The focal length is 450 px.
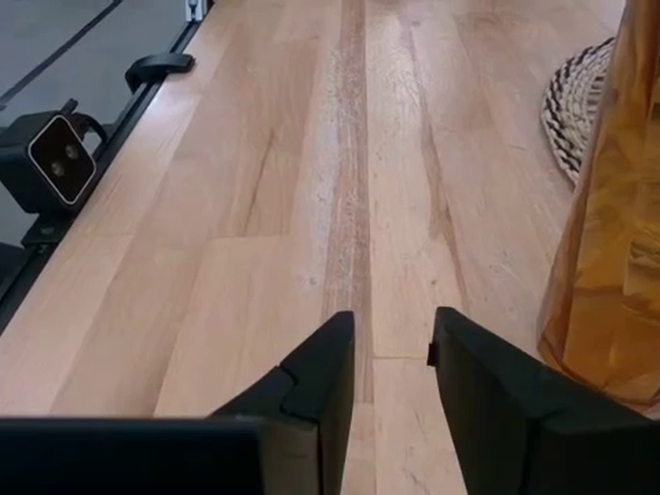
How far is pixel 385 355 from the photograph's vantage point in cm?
20.0

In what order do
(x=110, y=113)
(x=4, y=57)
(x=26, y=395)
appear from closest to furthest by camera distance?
1. (x=26, y=395)
2. (x=110, y=113)
3. (x=4, y=57)

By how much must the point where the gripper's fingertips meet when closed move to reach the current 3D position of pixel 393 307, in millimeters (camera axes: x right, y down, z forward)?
(17, 10, 109)

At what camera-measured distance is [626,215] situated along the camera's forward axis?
0.126 metres

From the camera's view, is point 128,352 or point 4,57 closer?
point 128,352

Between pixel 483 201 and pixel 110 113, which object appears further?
pixel 110 113

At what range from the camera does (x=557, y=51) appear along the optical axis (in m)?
0.394

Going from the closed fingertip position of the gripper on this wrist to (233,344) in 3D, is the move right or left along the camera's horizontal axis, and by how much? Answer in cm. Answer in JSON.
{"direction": "left", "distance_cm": 6.0}

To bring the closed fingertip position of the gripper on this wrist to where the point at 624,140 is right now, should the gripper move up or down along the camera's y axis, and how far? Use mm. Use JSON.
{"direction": "up", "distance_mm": 48}

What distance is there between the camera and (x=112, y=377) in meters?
0.203

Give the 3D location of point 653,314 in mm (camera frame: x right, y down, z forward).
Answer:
(103, 21, 136)

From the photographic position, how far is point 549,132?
29.9cm

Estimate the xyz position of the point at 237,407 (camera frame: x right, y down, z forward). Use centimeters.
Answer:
(-1.3, 2.2, 6.1)

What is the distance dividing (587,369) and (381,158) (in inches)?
7.22

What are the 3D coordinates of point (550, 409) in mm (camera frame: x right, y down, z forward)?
(30, 22, 58)

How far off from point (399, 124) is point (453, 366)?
269mm

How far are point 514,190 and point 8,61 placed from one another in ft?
9.599

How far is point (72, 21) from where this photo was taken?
2.748 metres

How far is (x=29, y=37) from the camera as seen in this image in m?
2.592

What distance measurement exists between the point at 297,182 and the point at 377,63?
177mm

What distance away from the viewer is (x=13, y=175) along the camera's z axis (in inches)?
10.00

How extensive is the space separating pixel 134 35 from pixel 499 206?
284.1 centimetres

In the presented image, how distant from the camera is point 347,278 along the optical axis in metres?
0.232

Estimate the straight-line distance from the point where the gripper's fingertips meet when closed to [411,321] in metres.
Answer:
0.106

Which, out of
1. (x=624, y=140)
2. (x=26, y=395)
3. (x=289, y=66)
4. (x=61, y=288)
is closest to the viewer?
(x=624, y=140)

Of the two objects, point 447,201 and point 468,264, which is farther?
point 447,201

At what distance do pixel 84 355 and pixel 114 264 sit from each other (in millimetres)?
58
